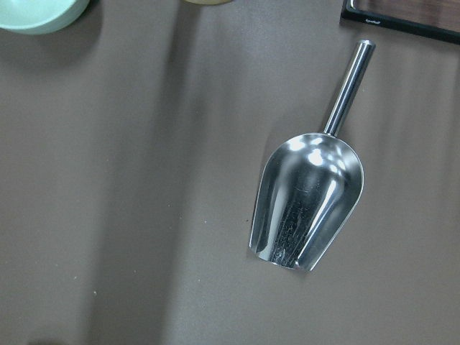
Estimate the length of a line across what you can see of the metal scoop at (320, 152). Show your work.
True size ≈ 7.8 cm
Edges: (295, 136), (362, 180)
Size in the image = sqrt((362 - 295)^2 + (180 - 136)^2) = 80 px
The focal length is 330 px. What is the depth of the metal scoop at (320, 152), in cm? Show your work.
Distance from the camera = focal length * true size / size in the image = 330 * 7.8 / 80 = 32.2 cm
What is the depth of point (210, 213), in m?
0.363
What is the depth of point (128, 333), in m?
0.361
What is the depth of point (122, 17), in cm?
36.4
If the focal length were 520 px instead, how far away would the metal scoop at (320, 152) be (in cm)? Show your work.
Distance from the camera = focal length * true size / size in the image = 520 * 7.8 / 80 = 50.7 cm
